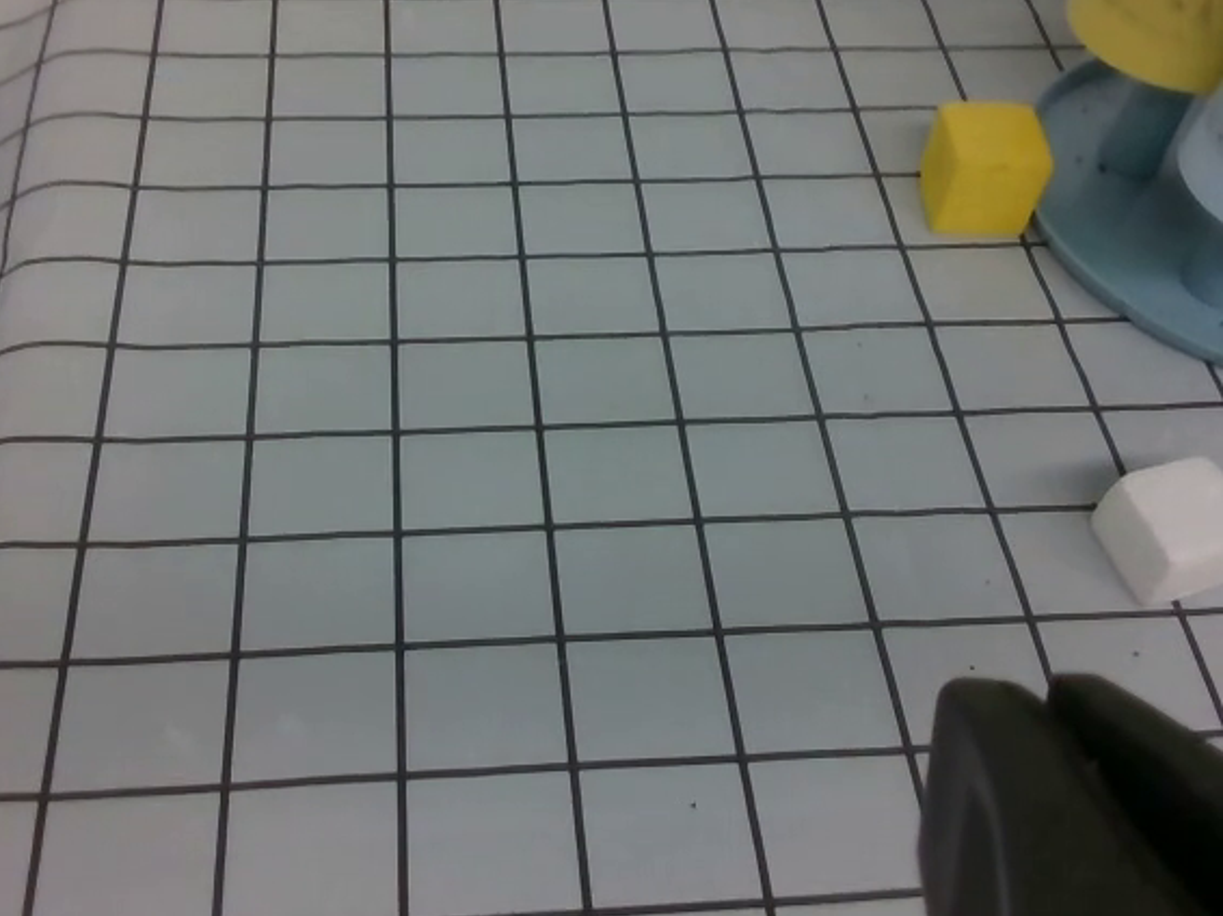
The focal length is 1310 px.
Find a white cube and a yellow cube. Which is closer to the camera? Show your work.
White cube: pixel (1163, 532), depth ≈ 43.5 cm
Yellow cube: pixel (982, 165), depth ≈ 53.0 cm
Depths: 43.5 < 53.0
Answer: white cube
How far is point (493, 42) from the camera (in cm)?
63.1
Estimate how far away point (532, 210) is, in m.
0.559
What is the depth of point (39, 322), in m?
0.507
